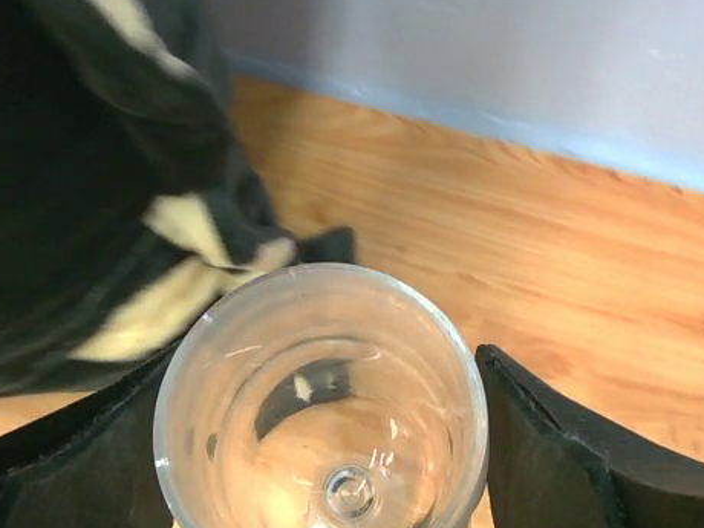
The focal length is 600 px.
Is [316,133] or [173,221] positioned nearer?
[173,221]

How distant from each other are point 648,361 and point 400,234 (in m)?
0.162

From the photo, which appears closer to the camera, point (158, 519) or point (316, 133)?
point (158, 519)

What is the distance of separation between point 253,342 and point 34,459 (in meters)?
0.056

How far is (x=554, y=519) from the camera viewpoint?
0.288ft

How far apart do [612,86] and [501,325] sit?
0.491 ft

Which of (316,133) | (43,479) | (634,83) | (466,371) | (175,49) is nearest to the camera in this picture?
(43,479)

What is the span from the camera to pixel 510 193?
0.381m

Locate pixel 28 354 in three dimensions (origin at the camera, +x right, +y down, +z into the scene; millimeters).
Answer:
(-135, 38, 249)

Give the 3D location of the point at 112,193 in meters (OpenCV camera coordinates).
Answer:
(-0.086, -0.025, 0.217)

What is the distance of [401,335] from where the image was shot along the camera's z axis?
0.136 meters

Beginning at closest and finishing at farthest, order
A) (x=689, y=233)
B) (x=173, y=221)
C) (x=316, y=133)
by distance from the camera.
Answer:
(x=173, y=221) → (x=689, y=233) → (x=316, y=133)

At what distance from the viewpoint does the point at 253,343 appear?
13.0cm

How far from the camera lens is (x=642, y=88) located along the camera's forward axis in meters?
0.330

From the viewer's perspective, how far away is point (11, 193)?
181mm

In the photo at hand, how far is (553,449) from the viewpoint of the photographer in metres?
0.088

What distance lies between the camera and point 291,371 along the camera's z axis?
147 mm

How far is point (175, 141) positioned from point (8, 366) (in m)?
0.127

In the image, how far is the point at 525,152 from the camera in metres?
0.392

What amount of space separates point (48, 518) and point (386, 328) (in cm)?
7.8

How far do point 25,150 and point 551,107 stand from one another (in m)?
0.299

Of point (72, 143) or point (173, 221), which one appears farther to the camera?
point (173, 221)

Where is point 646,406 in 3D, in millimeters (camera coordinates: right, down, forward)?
(163, 79, 322)
